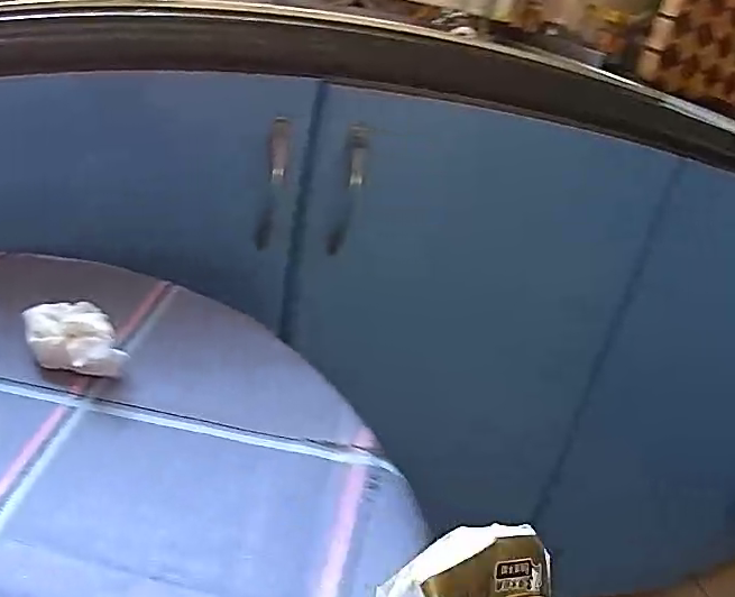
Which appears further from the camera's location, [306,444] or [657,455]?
[657,455]

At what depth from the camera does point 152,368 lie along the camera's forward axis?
0.382 metres

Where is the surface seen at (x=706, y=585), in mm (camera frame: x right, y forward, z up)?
(641, 1103, -518)

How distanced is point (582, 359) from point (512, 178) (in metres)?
0.250

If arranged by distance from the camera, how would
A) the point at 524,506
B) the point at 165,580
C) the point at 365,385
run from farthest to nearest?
the point at 524,506 → the point at 365,385 → the point at 165,580

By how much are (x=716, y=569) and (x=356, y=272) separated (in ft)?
3.361

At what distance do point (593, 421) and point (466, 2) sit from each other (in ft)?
2.100

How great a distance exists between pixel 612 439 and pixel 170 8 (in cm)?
70.9

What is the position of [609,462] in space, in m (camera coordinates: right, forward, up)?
(0.321, 0.855, -0.211)

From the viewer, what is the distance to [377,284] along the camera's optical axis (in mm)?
630

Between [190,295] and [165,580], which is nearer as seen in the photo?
[165,580]

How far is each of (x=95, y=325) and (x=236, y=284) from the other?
0.227 m

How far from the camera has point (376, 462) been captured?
13.25 inches

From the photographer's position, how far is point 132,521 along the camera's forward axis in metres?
0.277

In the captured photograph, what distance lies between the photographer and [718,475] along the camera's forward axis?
3.097 ft

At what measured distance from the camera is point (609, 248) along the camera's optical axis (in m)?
0.687

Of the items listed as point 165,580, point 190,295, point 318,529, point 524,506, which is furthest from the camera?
point 524,506

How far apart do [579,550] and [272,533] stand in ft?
2.589

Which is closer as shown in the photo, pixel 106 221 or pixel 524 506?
pixel 106 221

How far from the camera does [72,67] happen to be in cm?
46.2

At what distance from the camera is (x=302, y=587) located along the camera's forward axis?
25.8 centimetres

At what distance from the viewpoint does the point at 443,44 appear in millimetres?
560

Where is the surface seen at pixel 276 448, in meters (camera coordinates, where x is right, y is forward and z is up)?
(-0.046, 0.336, -0.073)
